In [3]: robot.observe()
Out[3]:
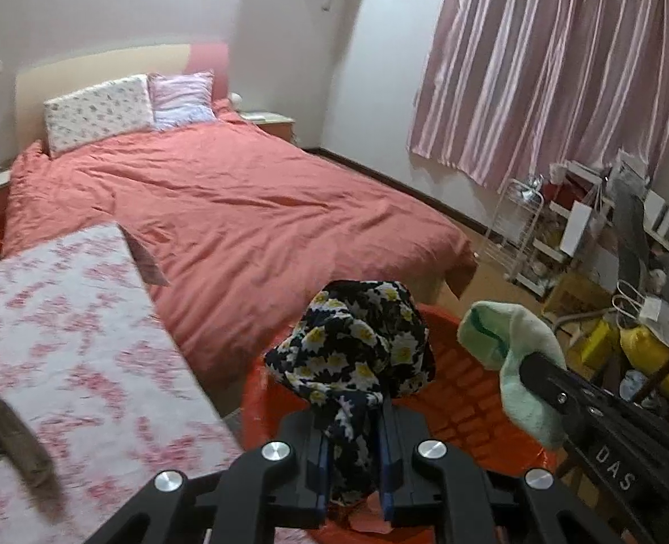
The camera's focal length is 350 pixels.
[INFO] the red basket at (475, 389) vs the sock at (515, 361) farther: the red basket
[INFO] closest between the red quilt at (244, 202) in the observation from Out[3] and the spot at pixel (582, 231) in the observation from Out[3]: the red quilt at (244, 202) in the observation from Out[3]
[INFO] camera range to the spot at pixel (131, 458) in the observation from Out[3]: 179 mm
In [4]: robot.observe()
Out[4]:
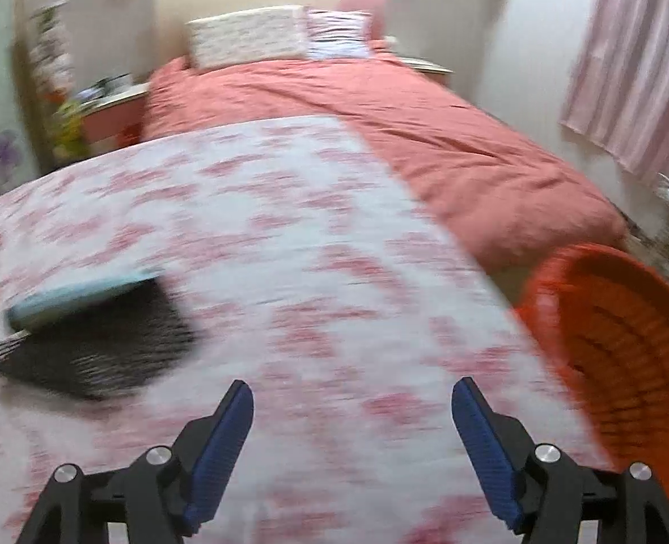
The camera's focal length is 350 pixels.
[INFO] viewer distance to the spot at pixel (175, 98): 1221 mm
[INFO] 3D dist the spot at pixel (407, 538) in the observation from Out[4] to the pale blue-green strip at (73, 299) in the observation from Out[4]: 212 mm
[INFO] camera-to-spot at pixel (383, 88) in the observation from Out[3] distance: 2541 mm
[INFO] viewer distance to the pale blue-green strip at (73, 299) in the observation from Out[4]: 161 mm
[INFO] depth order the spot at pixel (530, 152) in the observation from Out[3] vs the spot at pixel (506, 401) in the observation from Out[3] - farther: the spot at pixel (530, 152) in the observation from Out[3]
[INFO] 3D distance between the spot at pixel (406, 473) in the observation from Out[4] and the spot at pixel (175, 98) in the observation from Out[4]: 1533 mm
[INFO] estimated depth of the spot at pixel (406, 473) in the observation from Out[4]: 131 mm
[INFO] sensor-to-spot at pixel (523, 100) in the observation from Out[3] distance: 1771 mm
